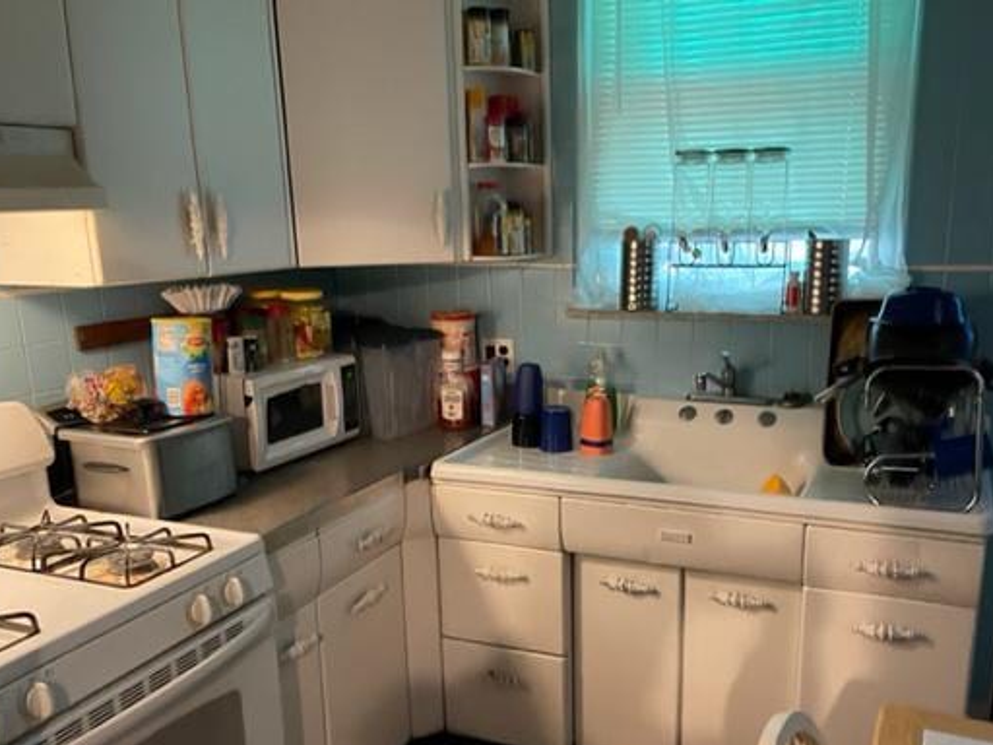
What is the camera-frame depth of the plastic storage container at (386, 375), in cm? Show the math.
Opposite edges: (379, 317), (379, 439)
Actual size across the view ≈ 32.7 cm
Size in the image = 439 − 317 = 122 px
Focal length ≈ 980 px
Depth = focal length × actual size ÷ size in the image = 980 × 32.7 ÷ 122 = 262.7 cm
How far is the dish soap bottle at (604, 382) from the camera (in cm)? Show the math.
Opposite edges: (599, 345), (614, 428)
Actual size across the view ≈ 23.2 cm
Size in the image = √((614 − 599)² + (428 − 345)²) = 84 px
Depth = focal length × actual size ÷ size in the image = 980 × 23.2 ÷ 84 = 270.7 cm
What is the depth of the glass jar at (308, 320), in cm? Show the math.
Opposite edges: (300, 288), (316, 357)
Actual size across the view ≈ 17.7 cm
Size in the image = √((316 − 300)² + (357 − 288)²) = 71 px
Depth = focal length × actual size ÷ size in the image = 980 × 17.7 ÷ 71 = 244.3 cm
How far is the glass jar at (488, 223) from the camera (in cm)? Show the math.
Opposite edges: (488, 180), (486, 256)
Actual size across the view ≈ 20.0 cm
Size in the image = √((488 − 486)² + (256 − 180)²) = 76 px
Depth = focal length × actual size ÷ size in the image = 980 × 20.0 ÷ 76 = 257.9 cm
